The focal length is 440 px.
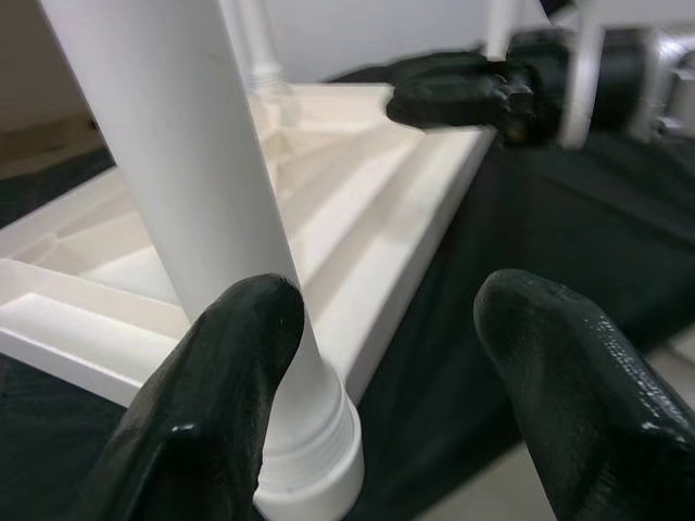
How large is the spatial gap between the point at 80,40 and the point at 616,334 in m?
0.12

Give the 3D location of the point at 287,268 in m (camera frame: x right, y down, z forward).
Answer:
(-0.019, 0.003, 0.134)

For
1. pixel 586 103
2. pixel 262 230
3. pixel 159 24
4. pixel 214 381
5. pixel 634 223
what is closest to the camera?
pixel 214 381

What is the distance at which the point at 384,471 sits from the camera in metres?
0.21

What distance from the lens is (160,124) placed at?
0.10 metres

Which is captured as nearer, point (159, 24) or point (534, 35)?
point (159, 24)

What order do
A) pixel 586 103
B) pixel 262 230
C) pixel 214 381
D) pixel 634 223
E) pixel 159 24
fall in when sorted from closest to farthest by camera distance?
pixel 214 381, pixel 159 24, pixel 262 230, pixel 586 103, pixel 634 223

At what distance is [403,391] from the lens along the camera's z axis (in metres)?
0.24

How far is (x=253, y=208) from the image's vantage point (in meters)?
0.12

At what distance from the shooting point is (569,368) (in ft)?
0.22

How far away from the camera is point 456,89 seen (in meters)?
0.25

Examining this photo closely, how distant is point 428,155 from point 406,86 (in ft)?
0.44

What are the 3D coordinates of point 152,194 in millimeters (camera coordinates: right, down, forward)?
(-50, -16, 111)

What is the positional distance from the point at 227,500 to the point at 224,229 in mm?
70

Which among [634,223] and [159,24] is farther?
[634,223]

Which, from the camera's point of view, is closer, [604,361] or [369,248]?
[604,361]

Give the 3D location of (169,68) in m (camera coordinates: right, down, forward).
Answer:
(-0.040, -0.042, 0.097)

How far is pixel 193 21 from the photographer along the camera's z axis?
96 millimetres

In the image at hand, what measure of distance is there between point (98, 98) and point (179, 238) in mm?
37

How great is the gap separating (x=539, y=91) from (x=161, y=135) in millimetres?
210

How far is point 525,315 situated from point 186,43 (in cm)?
9.0

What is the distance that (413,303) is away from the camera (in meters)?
0.29

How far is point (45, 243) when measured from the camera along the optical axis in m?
0.30
